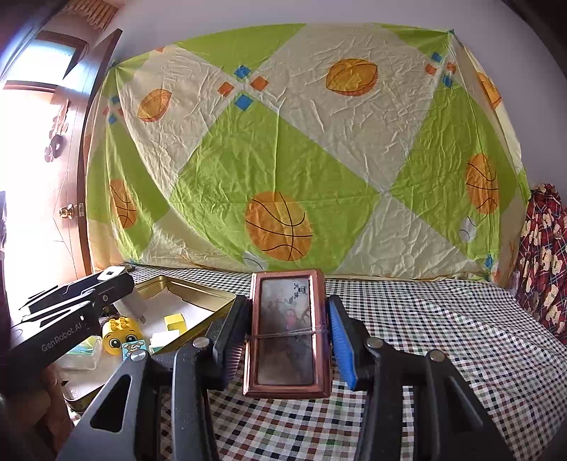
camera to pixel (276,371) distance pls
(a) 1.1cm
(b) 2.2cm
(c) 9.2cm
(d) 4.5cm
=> (c)
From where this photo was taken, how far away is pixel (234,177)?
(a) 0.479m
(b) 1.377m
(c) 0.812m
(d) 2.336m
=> (a)
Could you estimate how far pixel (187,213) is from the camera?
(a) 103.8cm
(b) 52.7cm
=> (b)
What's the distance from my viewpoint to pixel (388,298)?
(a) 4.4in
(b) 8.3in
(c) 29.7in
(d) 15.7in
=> (d)
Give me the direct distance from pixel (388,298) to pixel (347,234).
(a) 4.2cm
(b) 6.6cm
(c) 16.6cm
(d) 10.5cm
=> (c)
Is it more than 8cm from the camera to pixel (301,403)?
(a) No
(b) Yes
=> (b)
